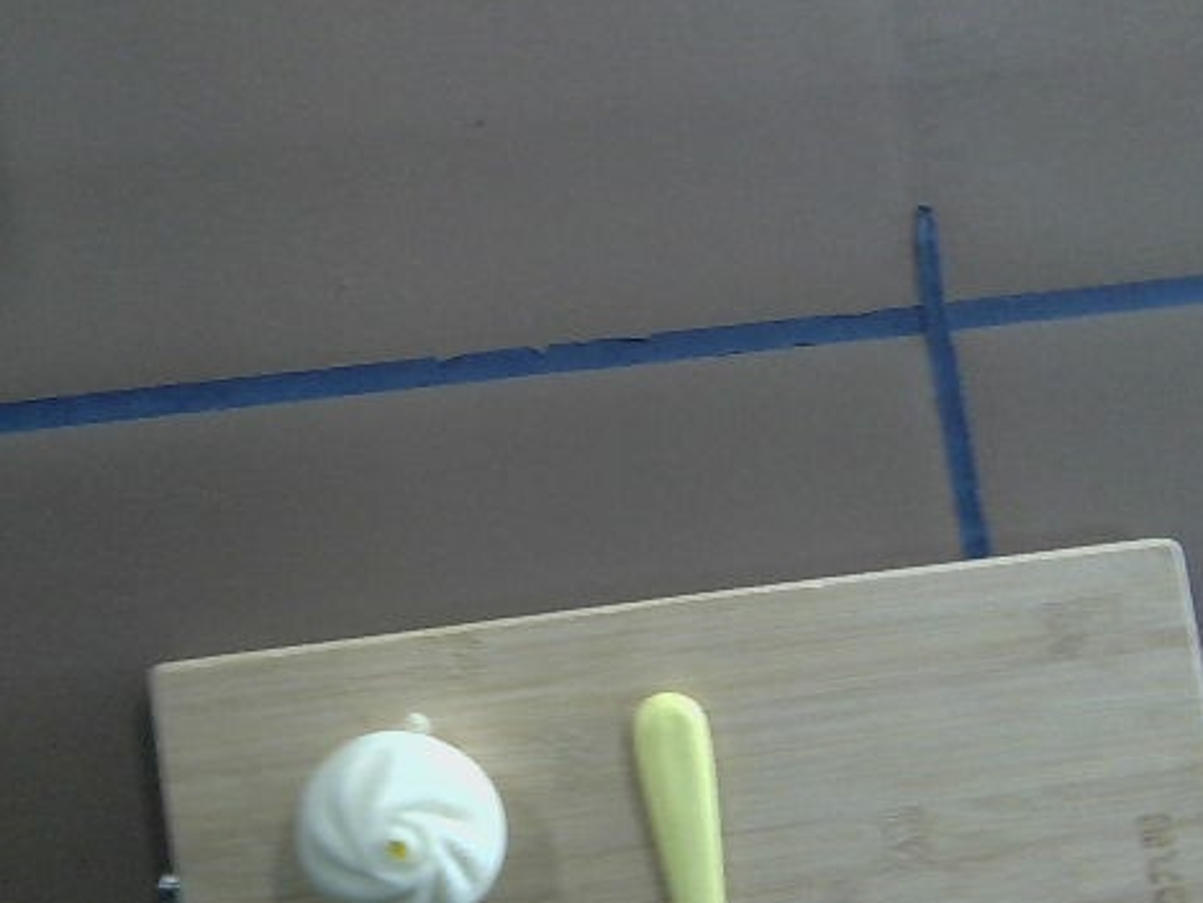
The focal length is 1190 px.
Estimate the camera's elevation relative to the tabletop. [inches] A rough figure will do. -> 15 inches
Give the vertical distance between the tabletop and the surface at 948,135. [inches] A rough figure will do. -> 0 inches
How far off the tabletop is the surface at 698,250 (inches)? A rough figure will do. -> 0 inches
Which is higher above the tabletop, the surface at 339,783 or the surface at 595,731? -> the surface at 339,783
